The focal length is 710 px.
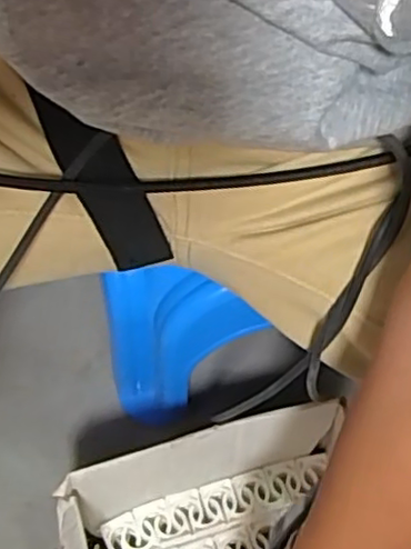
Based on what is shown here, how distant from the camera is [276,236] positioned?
1.191 ft

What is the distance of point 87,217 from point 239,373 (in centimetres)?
30.6

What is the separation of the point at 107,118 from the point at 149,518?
0.360 m

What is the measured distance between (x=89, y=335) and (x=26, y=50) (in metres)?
0.425

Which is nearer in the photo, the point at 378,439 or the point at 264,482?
the point at 378,439

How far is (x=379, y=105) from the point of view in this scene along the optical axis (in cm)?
29.7

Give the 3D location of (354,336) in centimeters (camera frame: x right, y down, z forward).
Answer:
(7.8, 3.2, 36.3)

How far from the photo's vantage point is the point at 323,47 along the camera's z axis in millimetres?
259

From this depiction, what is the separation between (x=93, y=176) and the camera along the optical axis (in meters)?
0.346

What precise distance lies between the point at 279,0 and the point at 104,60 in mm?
65

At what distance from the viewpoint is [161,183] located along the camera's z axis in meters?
0.350

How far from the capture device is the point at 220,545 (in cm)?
52.0

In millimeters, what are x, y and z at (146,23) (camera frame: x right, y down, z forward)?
(-21, -88, 256)

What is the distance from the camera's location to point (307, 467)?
546mm

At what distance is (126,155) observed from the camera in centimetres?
34.4

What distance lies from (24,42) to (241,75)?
7.7cm

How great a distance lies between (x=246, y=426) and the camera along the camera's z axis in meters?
0.486

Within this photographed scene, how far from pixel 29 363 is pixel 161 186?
0.341m

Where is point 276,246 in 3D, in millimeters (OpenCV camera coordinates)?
(37, -14, 365)
